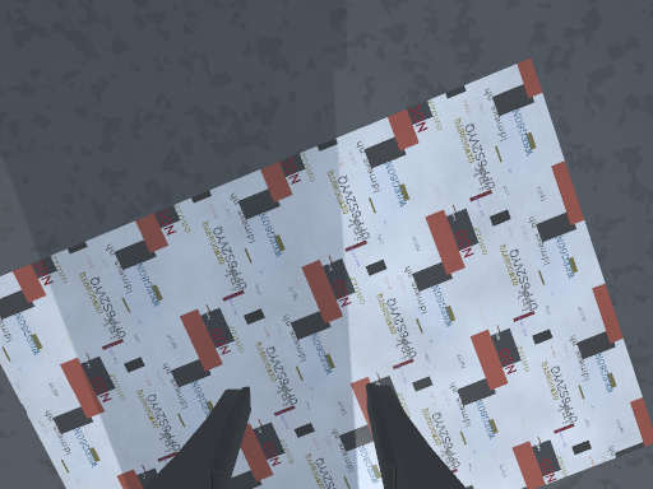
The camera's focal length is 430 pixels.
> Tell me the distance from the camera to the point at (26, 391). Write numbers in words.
Twenty-two centimetres.
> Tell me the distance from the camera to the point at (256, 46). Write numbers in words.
Twenty centimetres.
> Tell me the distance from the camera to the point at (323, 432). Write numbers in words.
Twenty-two centimetres.
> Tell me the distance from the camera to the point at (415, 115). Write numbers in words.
Twenty centimetres.
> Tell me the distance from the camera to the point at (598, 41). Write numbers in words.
Twenty centimetres.
